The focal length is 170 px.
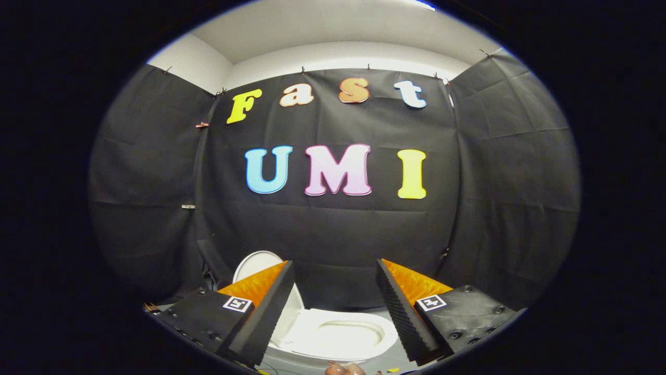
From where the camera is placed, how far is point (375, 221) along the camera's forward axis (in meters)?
0.863

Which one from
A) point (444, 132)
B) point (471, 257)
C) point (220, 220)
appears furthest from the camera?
point (220, 220)

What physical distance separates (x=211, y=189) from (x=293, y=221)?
2.380ft

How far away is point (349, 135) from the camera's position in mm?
896

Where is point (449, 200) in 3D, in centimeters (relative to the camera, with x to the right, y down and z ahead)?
(63.8, 6.2, 79.8)

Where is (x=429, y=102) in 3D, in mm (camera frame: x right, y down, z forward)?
(606, -670, 828)

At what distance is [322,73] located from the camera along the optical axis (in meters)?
0.941

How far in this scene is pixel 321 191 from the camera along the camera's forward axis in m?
0.904

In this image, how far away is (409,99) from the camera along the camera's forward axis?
852 mm

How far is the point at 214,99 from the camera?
1.063 metres

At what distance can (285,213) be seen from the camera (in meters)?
0.929

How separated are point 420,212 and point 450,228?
25.2cm

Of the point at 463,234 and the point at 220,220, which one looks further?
the point at 220,220

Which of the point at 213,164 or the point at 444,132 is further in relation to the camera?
the point at 213,164

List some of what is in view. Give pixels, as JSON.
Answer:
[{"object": "grey floor", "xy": [387, 360]}, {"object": "white toilet", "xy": [340, 338]}]

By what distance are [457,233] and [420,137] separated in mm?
678

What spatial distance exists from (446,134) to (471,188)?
0.401 meters

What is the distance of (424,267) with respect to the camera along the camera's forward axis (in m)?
0.826
